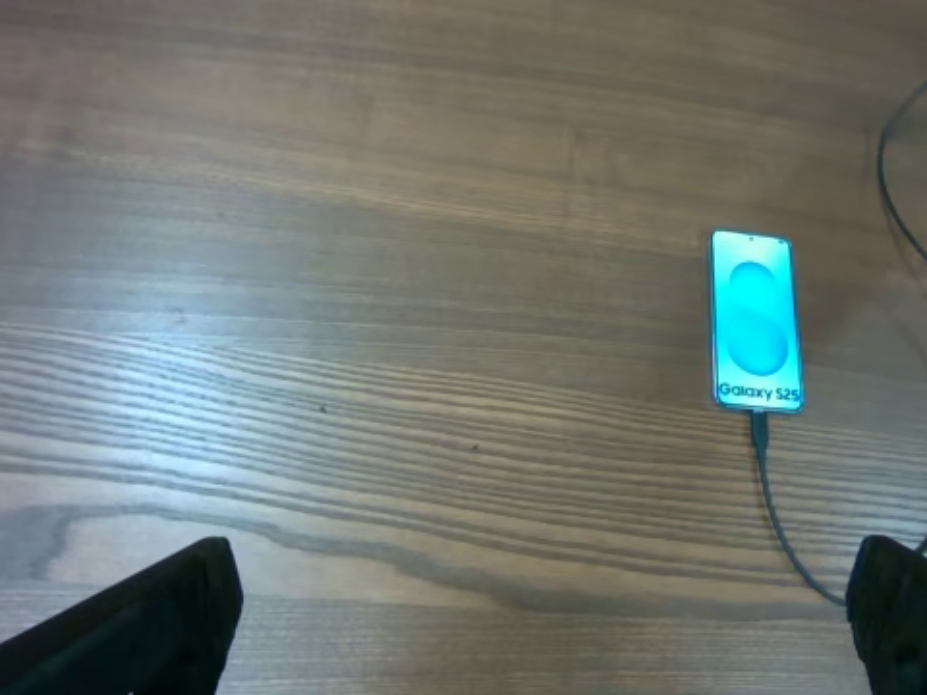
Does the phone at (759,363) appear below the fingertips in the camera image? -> No
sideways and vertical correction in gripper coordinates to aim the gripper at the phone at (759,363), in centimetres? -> Right: 16 cm and down: 15 cm
